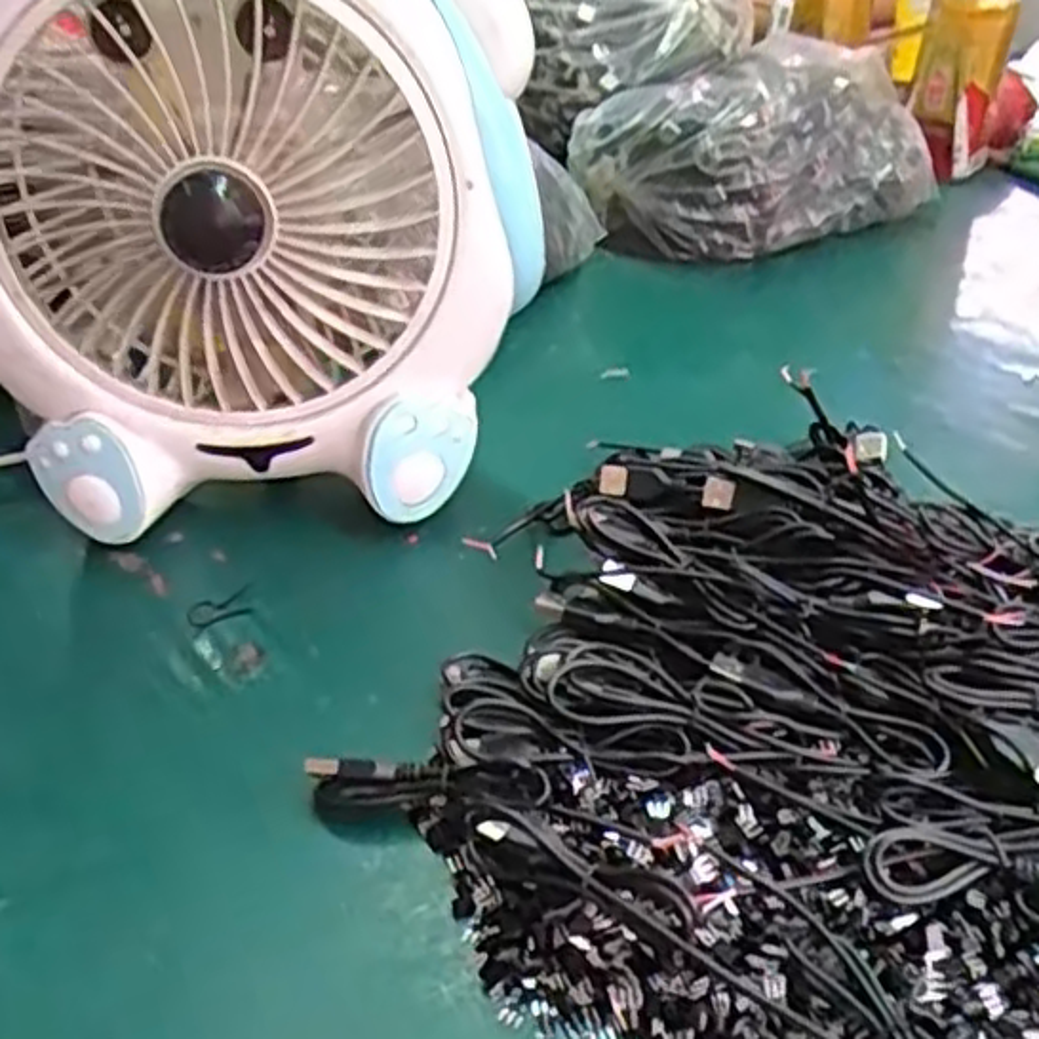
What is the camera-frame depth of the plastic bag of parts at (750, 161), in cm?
80.9
